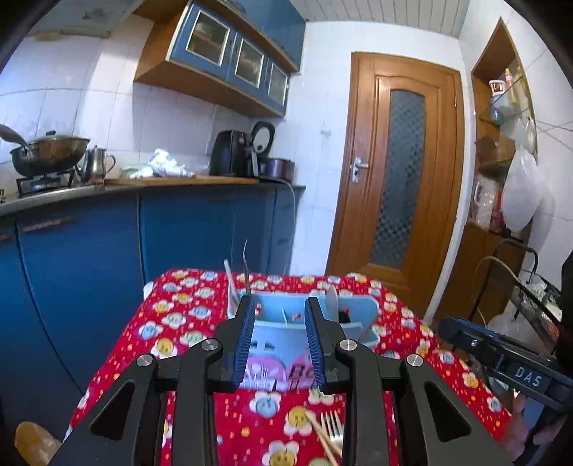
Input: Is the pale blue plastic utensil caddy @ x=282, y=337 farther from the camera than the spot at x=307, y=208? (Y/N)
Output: N
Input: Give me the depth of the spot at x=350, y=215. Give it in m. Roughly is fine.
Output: 1.48
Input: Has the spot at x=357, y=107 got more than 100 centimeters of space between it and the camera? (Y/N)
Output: Y
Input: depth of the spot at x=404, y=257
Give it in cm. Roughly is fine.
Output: 139
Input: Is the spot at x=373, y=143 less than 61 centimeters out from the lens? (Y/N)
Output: N
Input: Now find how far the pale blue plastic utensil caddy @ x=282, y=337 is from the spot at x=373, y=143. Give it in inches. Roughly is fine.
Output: 58
